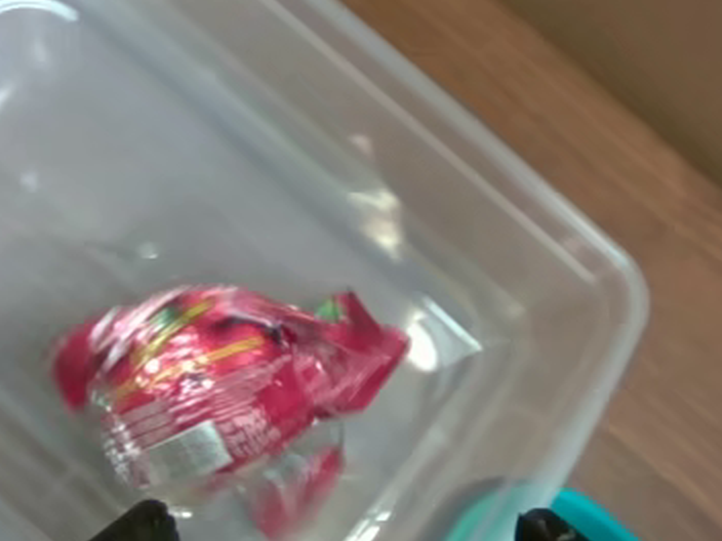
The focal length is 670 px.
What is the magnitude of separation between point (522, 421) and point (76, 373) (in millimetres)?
194

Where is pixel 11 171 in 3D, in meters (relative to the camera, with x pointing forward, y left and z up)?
(0.292, 0.154, 0.044)

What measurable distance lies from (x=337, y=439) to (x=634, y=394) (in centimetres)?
15.1

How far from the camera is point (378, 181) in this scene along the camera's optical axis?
0.318 m

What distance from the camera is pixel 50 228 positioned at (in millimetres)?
287

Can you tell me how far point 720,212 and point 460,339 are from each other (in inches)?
7.18

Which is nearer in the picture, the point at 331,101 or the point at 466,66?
the point at 331,101

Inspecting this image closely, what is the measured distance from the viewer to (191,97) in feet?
1.065

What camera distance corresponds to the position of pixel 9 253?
27.9cm

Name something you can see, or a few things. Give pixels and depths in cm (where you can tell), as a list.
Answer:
- clear tub [573,257]
- red snack wrapper [228,376]: 24.8 cm

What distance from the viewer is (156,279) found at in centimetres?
29.0

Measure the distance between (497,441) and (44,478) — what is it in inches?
7.56

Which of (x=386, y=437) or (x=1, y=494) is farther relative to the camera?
(x=386, y=437)

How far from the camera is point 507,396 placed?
0.310 metres

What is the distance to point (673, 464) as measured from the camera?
0.318 m

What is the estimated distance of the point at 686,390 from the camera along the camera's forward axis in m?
0.334

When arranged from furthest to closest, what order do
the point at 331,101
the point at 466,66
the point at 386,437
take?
the point at 466,66 > the point at 386,437 > the point at 331,101

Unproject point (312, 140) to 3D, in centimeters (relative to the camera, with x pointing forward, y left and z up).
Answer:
(31.5, 2.3, 6.1)
